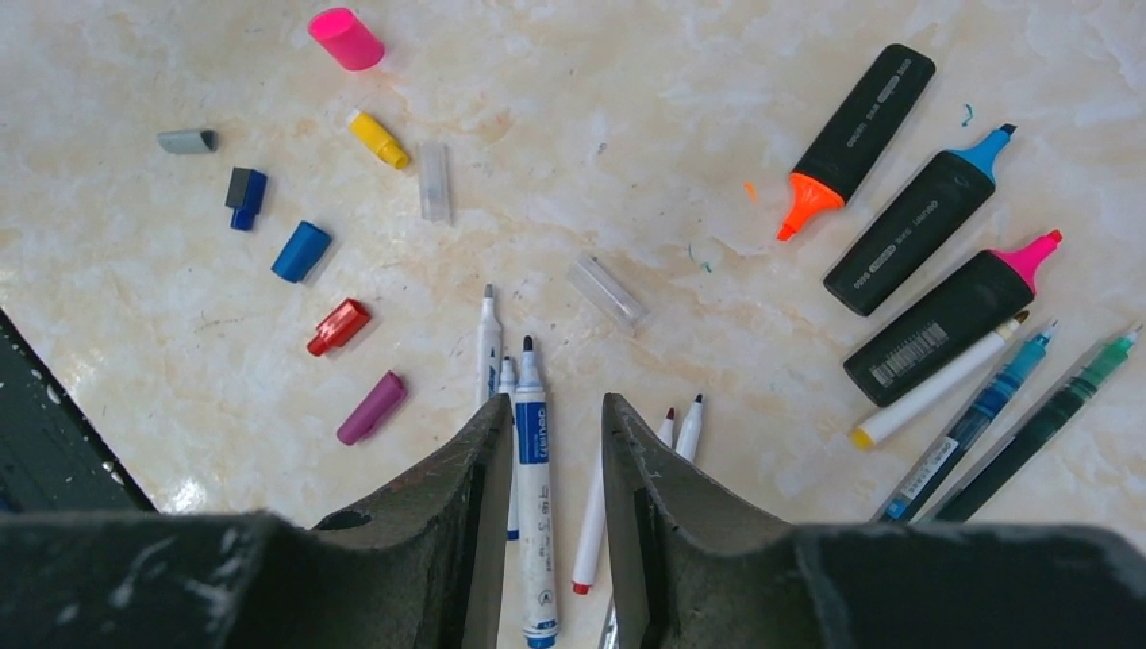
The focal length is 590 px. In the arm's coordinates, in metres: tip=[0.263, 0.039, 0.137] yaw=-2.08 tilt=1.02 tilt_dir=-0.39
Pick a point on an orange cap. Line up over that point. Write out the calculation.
Orange cap: at (814, 199)
Where the gripper would land: (612, 411)
Error right in the picture ≈ 0.090 m
Error up in the picture ≈ 0.091 m
Picture right, in the arm's axes = (cos(yaw), sin(yaw)) = (cos(-2.08), sin(-2.08)) = (-0.487, -0.873)
Picture up, in the arm's axes = (-sin(yaw), cos(yaw)) = (0.873, -0.487)
Move = error right * picture right + error up * picture up = 0.090 * (-0.487, -0.873) + 0.091 * (0.873, -0.487) = (0.036, -0.123) m
New position = tip + move = (0.263, 0.039) + (0.036, -0.123) = (0.299, -0.084) m
Length of the move = sqrt(0.036^2 + (-0.123)^2) = 0.128 m
Already lined up (within 0.02 m)? 0.128 >= 0.02, so no
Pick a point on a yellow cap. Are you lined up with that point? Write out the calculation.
Yellow cap: at (368, 129)
Where the gripper would land: (612, 411)
Error right in the picture ≈ -0.125 m
Error up in the picture ≈ 0.144 m
Picture right, in the arm's axes = (cos(yaw), sin(yaw)) = (cos(-2.08), sin(-2.08)) = (-0.487, -0.873)
Picture up, in the arm's axes = (-sin(yaw), cos(yaw)) = (0.873, -0.487)
Move = error right * picture right + error up * picture up = -0.125 * (-0.487, -0.873) + 0.144 * (0.873, -0.487) = (0.187, 0.039) m
New position = tip + move = (0.263, 0.039) + (0.187, 0.039) = (0.450, 0.078) m
Length of the move = sqrt(0.187^2 + 0.039^2) = 0.191 m
Lined up (within 0.02 m)? 0.191 >= 0.02, so no
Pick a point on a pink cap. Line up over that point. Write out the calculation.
Pink cap: at (384, 399)
Where the gripper would land: (612, 411)
Error right in the picture ≈ -0.112 m
Error up in the picture ≈ 0.005 m
Picture right, in the arm's axes = (cos(yaw), sin(yaw)) = (cos(-2.08), sin(-2.08)) = (-0.487, -0.873)
Picture up, in the arm's axes = (-sin(yaw), cos(yaw)) = (0.873, -0.487)
Move = error right * picture right + error up * picture up = -0.112 * (-0.487, -0.873) + 0.005 * (0.873, -0.487) = (0.059, 0.095) m
New position = tip + move = (0.263, 0.039) + (0.059, 0.095) = (0.322, 0.134) m
Length of the move = sqrt(0.059^2 + 0.095^2) = 0.112 m
Already lined up (within 0.02 m)? 0.112 >= 0.02, so no
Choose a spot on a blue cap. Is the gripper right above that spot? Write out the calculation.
Blue cap: at (308, 244)
Where the gripper would land: (612, 411)
Error right in the picture ≈ -0.157 m
Error up in the picture ≈ 0.086 m
Picture right, in the arm's axes = (cos(yaw), sin(yaw)) = (cos(-2.08), sin(-2.08)) = (-0.487, -0.873)
Picture up, in the arm's axes = (-sin(yaw), cos(yaw)) = (0.873, -0.487)
Move = error right * picture right + error up * picture up = -0.157 * (-0.487, -0.873) + 0.086 * (0.873, -0.487) = (0.152, 0.095) m
New position = tip + move = (0.263, 0.039) + (0.152, 0.095) = (0.415, 0.134) m
Length of the move = sqrt(0.152^2 + 0.095^2) = 0.179 m
Lined up (within 0.02 m)? 0.179 >= 0.02, so no
